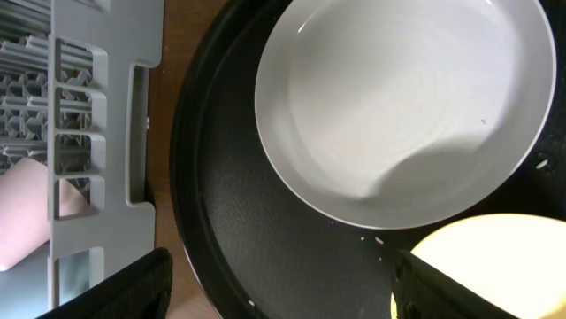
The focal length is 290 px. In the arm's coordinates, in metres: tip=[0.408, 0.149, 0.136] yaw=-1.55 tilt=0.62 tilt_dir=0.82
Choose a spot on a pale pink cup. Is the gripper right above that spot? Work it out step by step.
Pale pink cup: at (24, 224)
Where the gripper would land: (361, 204)
Offset right in the picture ~ -0.290 m
Offset up in the picture ~ -0.031 m
Picture right, in the arm's axes = (cos(yaw), sin(yaw)) = (cos(-1.55), sin(-1.55)) = (0.021, -1.000)
Picture up, in the arm's axes = (-sin(yaw), cos(yaw)) = (1.000, 0.021)
Move = offset right * picture right + offset up * picture up = -0.290 * (0.021, -1.000) + (-0.031) * (1.000, 0.021) = (-0.037, 0.289) m
Target = tip + move = (0.408, 0.149) + (-0.037, 0.289) = (0.371, 0.438) m
Distance to move = sqrt((-0.037)**2 + 0.289**2) = 0.291 m
Lined up (within 0.02 m)? 0.291 >= 0.02, so no
